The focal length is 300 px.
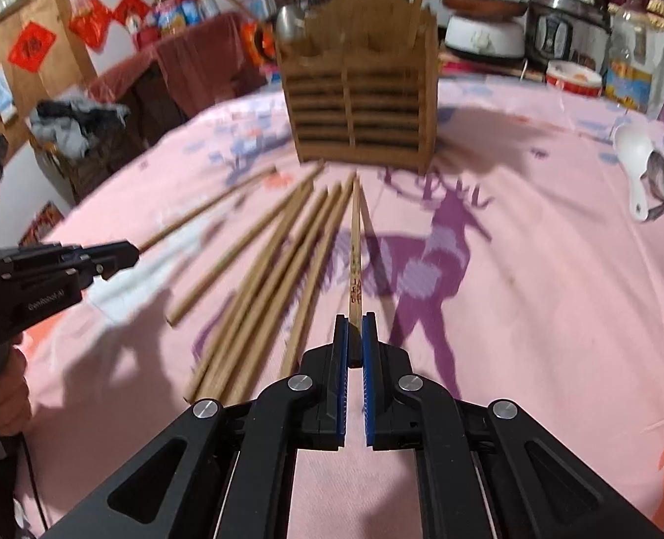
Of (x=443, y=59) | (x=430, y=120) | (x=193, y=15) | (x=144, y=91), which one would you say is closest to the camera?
(x=430, y=120)

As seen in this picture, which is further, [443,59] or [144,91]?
[144,91]

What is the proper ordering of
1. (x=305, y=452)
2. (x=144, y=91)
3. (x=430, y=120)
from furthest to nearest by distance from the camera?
(x=144, y=91)
(x=430, y=120)
(x=305, y=452)

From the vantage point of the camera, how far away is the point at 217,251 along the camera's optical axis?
23.6cm

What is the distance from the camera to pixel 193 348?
0.176 meters

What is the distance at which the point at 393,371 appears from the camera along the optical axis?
0.084 metres

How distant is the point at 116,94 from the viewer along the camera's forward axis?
129.8 centimetres

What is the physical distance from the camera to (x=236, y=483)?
1.72 inches

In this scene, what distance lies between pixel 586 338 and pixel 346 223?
0.615ft

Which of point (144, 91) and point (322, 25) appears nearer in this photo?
point (322, 25)

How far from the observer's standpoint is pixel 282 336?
17.4 centimetres

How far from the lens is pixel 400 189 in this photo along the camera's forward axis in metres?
0.252

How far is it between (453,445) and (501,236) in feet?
0.584

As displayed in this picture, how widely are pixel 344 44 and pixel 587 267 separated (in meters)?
0.262

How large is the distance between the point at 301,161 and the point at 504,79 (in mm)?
558

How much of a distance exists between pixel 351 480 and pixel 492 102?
0.479 metres

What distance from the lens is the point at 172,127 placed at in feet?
6.952

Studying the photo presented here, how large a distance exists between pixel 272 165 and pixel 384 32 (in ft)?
0.618

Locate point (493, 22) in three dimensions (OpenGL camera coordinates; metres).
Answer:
(0.379, 0.591, -0.469)

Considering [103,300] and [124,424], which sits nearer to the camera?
[124,424]

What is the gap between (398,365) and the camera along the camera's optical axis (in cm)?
8.6

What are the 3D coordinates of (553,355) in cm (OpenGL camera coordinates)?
(11.6, -4.9, -12.5)

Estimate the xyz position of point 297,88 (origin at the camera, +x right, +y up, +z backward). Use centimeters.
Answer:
(-3.7, 17.5, -25.7)
